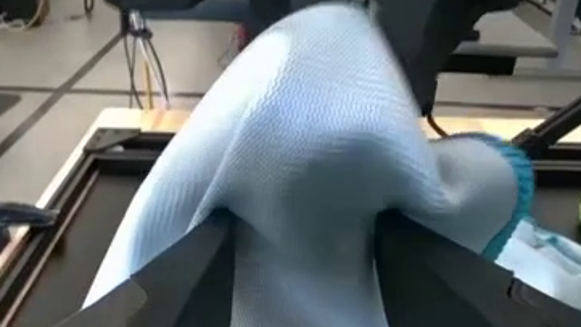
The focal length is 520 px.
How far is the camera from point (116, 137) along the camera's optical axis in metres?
0.672

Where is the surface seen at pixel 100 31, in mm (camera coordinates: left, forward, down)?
(1441, 3829, -1000)

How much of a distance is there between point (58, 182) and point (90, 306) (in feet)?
1.916

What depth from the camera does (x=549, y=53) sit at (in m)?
0.929

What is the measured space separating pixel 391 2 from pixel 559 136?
1.978 ft

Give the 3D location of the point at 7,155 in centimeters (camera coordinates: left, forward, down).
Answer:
(129.9, 230.8, -3.6)

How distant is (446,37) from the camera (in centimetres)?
11.7

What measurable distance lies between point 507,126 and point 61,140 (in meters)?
2.196

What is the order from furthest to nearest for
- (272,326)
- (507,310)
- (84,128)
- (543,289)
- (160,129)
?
(84,128)
(160,129)
(543,289)
(272,326)
(507,310)

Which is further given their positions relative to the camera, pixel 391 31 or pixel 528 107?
pixel 528 107

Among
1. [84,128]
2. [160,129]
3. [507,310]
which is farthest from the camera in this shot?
[84,128]

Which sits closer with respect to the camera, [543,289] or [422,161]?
[422,161]

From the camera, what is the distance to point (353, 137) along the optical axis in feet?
0.302

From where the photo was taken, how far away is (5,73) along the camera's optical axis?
309.6cm

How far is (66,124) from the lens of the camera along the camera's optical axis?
2.569 m

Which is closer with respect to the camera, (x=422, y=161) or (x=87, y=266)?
(x=422, y=161)

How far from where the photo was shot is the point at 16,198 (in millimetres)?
2030

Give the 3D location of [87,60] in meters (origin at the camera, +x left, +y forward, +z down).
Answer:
(1.324, 3.297, -0.671)

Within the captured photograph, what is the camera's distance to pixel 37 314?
17.15 inches

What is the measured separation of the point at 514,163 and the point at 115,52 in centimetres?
364.4

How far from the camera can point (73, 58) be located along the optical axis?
130.58 inches

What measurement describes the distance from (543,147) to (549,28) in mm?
3197
